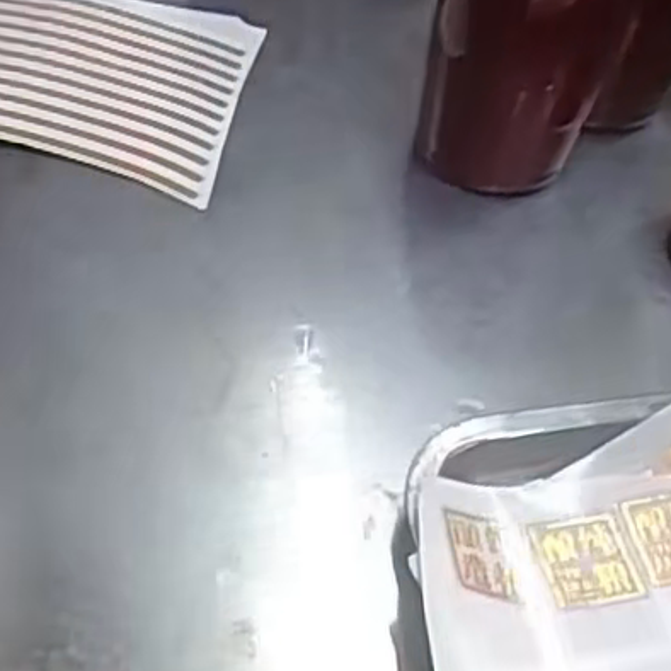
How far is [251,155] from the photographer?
536 mm

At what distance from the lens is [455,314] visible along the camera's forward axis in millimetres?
481

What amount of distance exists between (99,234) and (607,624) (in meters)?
0.268

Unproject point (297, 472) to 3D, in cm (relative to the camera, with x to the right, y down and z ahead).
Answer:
(-1.5, 5.2, 41.3)

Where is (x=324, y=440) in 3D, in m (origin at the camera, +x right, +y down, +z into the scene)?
(-0.005, 0.041, 0.425)

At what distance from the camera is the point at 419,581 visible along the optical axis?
1.189 feet

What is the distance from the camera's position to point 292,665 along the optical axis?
0.364 meters

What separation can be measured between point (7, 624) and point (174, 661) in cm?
5.7

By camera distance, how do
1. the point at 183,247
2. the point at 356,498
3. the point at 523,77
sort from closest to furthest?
1. the point at 356,498
2. the point at 183,247
3. the point at 523,77

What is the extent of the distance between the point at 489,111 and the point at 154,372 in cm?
22.1

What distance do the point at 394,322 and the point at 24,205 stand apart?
0.598 feet

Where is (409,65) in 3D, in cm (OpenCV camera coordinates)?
(4.1, -15.2, 61.2)

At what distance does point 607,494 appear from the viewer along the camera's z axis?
41.5 centimetres

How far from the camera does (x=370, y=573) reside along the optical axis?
39.6 centimetres

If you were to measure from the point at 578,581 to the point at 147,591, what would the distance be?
151 mm

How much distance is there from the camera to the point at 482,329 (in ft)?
1.569

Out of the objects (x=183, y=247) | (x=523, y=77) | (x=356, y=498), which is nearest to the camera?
(x=356, y=498)

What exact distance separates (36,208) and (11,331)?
8.0 centimetres

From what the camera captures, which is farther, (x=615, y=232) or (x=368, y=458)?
(x=615, y=232)

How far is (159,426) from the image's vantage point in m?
0.421

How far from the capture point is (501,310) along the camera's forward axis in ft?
1.599

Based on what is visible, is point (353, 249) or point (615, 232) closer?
point (353, 249)
